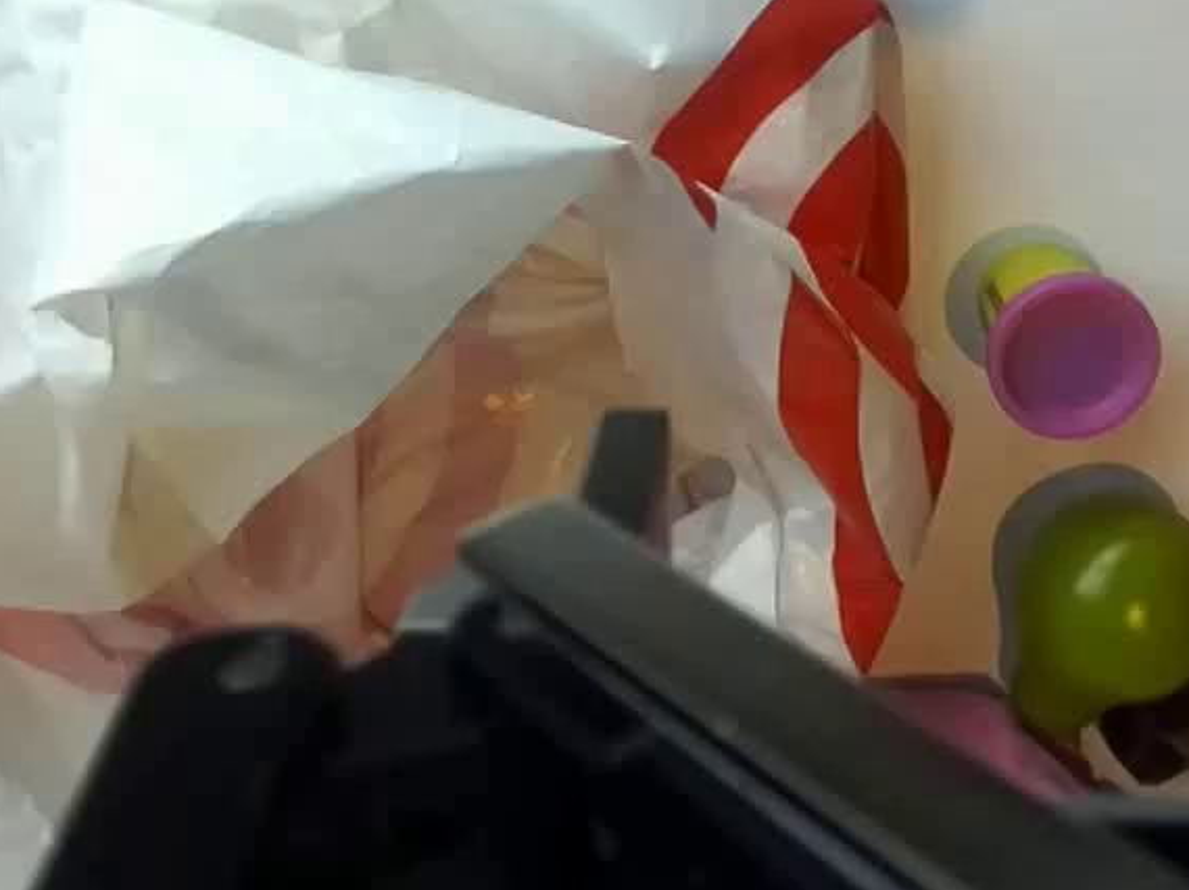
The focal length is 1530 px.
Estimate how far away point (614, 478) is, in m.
0.14
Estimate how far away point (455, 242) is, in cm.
34.9
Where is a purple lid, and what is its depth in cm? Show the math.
Pixel: (1071, 344)
Edge pixels: (987, 356), (1158, 356)
Apparent span = 1158 - 987 = 171 px
Real span ≈ 5.1 cm
Depth = focal length × real span / apparent span = 1530 × 5.1 / 171 = 45.6 cm
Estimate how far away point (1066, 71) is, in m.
0.48
